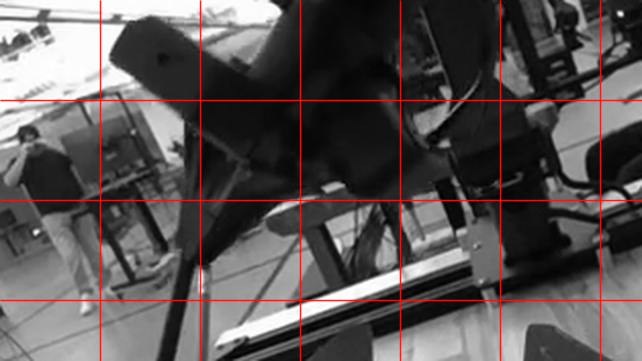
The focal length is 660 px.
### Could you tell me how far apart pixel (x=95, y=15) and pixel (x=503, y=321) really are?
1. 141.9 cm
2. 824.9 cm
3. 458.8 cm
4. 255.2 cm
3

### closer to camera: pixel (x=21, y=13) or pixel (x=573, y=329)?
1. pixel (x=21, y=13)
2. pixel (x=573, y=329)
2

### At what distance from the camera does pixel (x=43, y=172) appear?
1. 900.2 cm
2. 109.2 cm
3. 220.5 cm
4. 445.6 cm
4

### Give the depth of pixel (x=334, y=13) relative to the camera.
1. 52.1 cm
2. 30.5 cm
2

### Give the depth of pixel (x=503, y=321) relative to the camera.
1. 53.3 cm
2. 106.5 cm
1

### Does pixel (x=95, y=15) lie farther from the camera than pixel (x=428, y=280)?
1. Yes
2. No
1

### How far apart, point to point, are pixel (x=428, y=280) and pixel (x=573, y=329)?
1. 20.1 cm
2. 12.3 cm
1

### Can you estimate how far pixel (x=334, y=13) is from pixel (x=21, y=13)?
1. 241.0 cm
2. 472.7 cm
2

